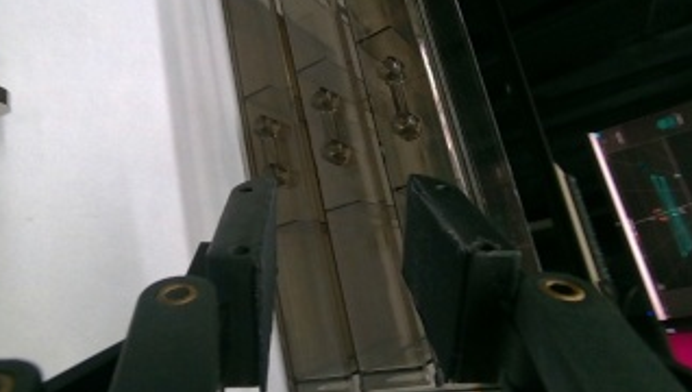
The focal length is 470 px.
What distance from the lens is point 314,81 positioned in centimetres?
22.5

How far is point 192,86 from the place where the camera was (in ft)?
0.720

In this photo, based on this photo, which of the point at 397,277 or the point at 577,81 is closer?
the point at 397,277

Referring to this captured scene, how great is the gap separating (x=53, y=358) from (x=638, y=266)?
1.679m

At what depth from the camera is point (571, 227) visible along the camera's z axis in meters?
1.172

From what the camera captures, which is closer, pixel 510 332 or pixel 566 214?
pixel 510 332

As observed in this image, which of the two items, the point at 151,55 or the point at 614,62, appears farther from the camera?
the point at 614,62

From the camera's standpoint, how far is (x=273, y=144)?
0.751ft

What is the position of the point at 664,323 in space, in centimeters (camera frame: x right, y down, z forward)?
(91.6, 36.7, 146.5)

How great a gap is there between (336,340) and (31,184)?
0.135 meters

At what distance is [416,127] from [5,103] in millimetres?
148

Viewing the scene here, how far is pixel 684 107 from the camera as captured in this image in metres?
1.516

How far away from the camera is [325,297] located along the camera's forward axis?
0.214 meters

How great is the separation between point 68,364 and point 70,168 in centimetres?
6.3

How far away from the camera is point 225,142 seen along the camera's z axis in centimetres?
22.9

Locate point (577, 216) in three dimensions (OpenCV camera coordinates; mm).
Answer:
(548, 48, 1182)

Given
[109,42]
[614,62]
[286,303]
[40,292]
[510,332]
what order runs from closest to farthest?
[510,332]
[40,292]
[109,42]
[286,303]
[614,62]

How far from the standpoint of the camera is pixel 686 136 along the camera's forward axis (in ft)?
4.934

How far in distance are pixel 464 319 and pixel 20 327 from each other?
12.3 centimetres

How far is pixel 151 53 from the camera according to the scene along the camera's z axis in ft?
0.658

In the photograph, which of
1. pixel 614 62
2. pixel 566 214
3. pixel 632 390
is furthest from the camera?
pixel 614 62

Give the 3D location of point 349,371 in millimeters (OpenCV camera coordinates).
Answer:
(1, 75, 206)

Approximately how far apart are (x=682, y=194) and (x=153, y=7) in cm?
167.2
